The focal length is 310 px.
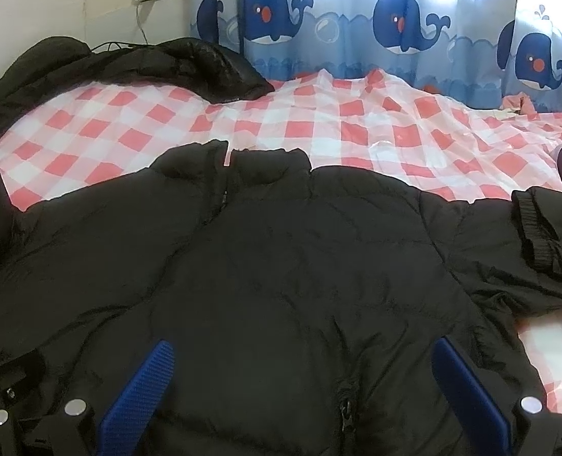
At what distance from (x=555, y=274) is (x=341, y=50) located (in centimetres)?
85.2

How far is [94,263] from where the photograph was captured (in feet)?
0.822

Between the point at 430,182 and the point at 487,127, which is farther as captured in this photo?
the point at 487,127

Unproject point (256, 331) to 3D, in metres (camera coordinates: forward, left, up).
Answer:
(0.167, 0.014, -0.058)

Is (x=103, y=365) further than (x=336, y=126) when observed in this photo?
No

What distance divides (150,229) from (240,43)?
2.463 ft

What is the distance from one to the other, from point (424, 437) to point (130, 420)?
0.141 m

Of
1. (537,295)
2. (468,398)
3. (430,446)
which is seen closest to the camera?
(468,398)

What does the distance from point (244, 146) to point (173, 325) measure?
435 mm

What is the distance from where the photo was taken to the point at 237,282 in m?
0.215

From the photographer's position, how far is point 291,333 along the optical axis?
0.167 metres

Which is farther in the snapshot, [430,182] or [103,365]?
[430,182]

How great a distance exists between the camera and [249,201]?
379 millimetres

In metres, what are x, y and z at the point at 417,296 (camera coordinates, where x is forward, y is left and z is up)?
(0.202, -0.096, -0.048)

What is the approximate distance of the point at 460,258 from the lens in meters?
0.251

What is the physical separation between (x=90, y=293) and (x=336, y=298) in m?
0.181

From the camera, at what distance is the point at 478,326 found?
0.612ft

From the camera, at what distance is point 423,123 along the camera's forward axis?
588 mm

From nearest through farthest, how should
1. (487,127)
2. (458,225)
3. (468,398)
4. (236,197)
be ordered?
1. (468,398)
2. (458,225)
3. (236,197)
4. (487,127)

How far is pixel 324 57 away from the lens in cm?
83.6

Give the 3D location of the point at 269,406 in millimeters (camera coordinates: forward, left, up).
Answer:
(135, 7, -86)

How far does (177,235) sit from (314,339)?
209 mm

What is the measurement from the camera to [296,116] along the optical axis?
2.081 ft
